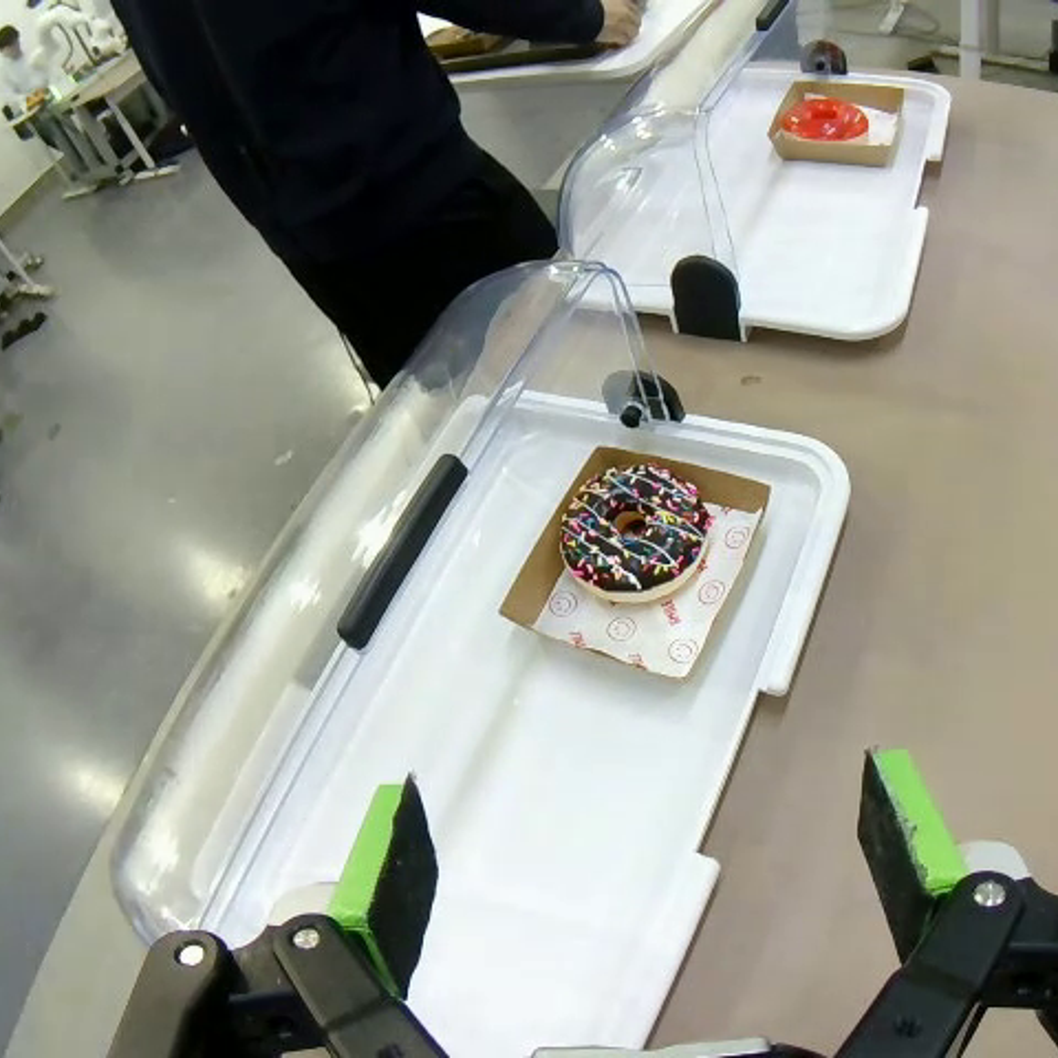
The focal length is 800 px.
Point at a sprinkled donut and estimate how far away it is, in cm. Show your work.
Position in the image: (638, 523)
Edge pixels: (601, 596), (665, 470)
Span in pixels = sqrt((665 - 601)**2 + (596 - 470)**2) = 141 px
Actual span ~ 9.1 cm
Distance from the camera = focal length * actual span / span in pixels = 800 * 9.1 / 141 = 51.6 cm
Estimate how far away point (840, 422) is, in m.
0.559
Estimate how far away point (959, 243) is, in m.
0.641
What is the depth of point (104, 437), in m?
2.264
